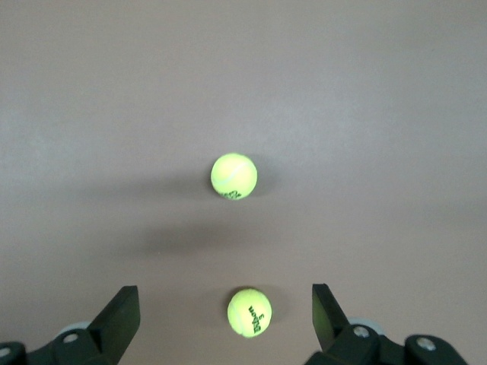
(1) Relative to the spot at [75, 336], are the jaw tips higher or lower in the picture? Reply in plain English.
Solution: In the picture, the jaw tips appear higher than the spot at [75, 336].
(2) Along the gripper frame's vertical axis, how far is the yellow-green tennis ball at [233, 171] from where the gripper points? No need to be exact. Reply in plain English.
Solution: The up/down move of the end effector in its own frame that lines it up with the yellow-green tennis ball at [233, 171] is 5 cm up.
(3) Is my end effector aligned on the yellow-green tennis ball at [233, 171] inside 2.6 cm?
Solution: No
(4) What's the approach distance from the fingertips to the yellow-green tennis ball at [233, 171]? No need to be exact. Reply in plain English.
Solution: Along the gripper's pointing direction, the yellow-green tennis ball at [233, 171] lies ahead of the fingertips by 26 cm.
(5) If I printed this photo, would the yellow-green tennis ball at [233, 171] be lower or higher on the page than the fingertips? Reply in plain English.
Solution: In the photo, the yellow-green tennis ball at [233, 171] appears higher than the fingertips.
